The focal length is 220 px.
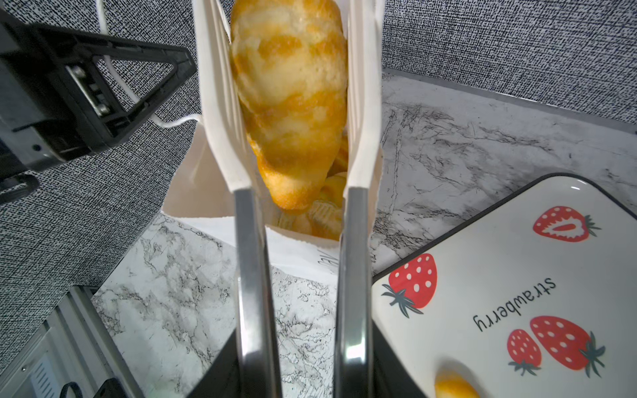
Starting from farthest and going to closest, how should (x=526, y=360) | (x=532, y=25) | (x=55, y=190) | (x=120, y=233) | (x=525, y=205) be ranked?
(x=120, y=233), (x=55, y=190), (x=532, y=25), (x=525, y=205), (x=526, y=360)

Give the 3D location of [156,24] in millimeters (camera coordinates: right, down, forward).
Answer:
(-286, -294, 417)

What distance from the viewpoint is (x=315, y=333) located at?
0.323 meters

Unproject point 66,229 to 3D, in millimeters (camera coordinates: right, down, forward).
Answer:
(-464, 68, 425)

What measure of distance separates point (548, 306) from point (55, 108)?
48.3cm

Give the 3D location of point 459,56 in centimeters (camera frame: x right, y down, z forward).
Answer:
(28.5, -23.8, 42.0)

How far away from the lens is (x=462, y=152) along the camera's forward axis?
37.6 cm

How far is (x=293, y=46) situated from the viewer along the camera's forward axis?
0.324ft

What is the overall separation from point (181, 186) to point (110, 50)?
0.093 m

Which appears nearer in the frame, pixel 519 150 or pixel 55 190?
pixel 519 150

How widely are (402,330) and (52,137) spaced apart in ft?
1.232

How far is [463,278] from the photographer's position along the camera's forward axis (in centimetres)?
30.0

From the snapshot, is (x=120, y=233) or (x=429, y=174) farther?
(x=120, y=233)

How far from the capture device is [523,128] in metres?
0.367

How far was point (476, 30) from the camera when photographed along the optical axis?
0.377 m

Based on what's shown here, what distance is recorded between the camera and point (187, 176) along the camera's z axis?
0.473 ft

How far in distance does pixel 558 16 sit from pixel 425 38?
7.05 inches

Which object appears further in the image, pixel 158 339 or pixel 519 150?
pixel 158 339

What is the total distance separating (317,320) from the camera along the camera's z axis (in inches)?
12.96

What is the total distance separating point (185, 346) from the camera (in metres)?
0.362

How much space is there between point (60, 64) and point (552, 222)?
1.660 ft

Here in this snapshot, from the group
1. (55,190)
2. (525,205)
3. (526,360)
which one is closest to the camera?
(526,360)

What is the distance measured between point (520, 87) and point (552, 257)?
0.287 metres
